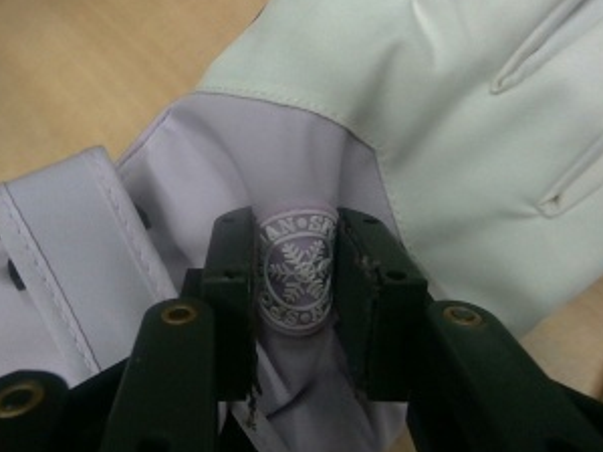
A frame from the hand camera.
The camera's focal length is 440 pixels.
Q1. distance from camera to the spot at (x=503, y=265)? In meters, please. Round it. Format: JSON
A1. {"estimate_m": 0.15}

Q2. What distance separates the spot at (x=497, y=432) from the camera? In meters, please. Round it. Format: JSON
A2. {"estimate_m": 0.05}

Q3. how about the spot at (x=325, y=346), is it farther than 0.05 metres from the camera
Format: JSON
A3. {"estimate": true}

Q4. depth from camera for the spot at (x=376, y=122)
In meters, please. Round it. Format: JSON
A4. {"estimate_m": 0.14}

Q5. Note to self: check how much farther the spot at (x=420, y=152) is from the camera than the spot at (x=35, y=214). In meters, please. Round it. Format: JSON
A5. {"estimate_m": 0.07}

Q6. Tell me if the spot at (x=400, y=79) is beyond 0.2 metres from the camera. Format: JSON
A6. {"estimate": false}

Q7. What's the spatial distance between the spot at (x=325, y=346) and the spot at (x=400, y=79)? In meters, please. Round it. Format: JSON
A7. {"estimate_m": 0.08}

